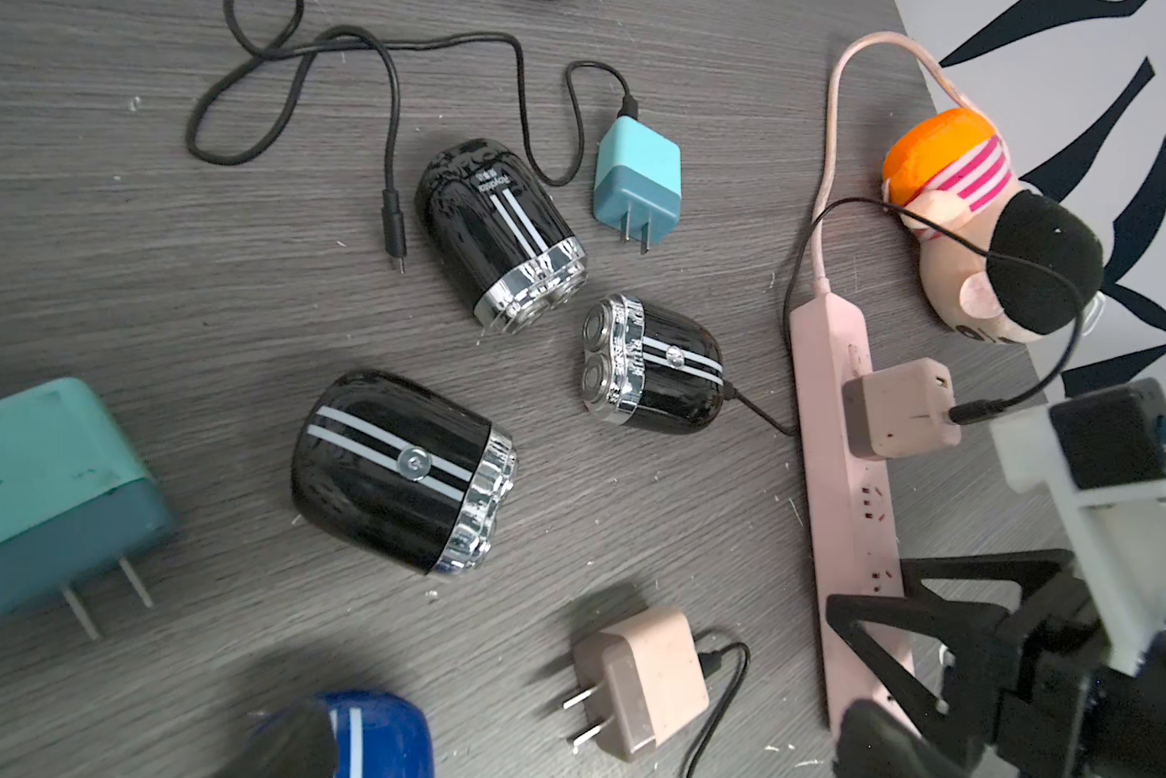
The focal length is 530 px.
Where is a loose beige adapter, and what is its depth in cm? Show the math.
Position in the image: (641, 684)
Edge pixels: (585, 713), (694, 649)
Span in pixels = √((694 − 585)² + (713 − 649)²) = 126 px
Physical span ≈ 5.0 cm
Distance from the camera = focal length × physical span ÷ span in pixels = 530 × 5.0 ÷ 126 = 21.0 cm
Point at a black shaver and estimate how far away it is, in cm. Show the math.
Position in the image: (658, 369)
Edge pixels: (647, 428), (667, 309)
Span in pixels = √((667 − 647)² + (428 − 309)²) = 121 px
Physical span ≈ 5.1 cm
Distance from the camera = focal length × physical span ÷ span in pixels = 530 × 5.1 ÷ 121 = 22.3 cm
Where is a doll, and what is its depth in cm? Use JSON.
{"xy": [993, 239], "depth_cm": 37.1}
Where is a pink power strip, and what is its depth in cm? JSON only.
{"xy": [846, 484], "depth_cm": 28.8}
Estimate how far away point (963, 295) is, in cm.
37.8
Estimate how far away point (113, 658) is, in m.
0.152
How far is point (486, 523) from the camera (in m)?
0.181
